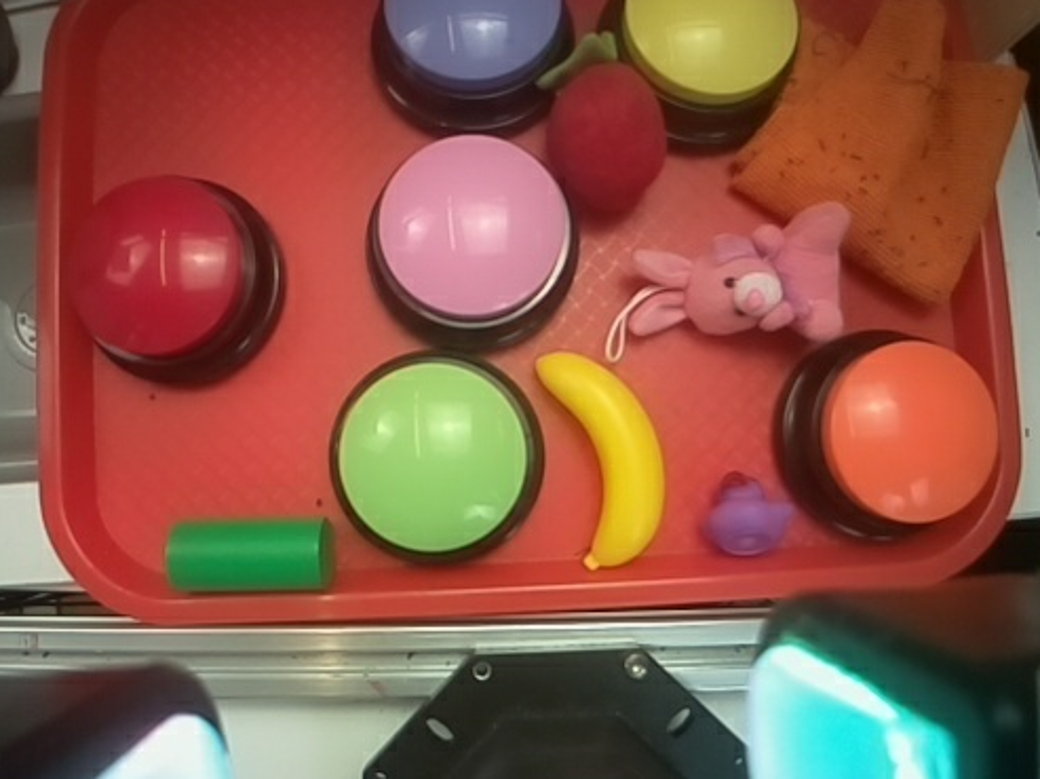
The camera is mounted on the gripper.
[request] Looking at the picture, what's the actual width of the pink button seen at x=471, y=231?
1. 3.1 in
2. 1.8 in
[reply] 1.
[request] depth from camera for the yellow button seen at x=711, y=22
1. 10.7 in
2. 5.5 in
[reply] 1.
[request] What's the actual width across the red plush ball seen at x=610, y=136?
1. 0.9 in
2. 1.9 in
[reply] 2.
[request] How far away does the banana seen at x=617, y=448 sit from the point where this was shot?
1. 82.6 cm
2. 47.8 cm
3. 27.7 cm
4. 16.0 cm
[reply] 3.
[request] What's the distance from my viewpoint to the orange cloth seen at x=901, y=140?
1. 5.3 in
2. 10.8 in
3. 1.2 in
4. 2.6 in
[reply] 2.
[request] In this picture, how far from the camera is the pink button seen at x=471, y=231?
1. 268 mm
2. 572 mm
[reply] 1.
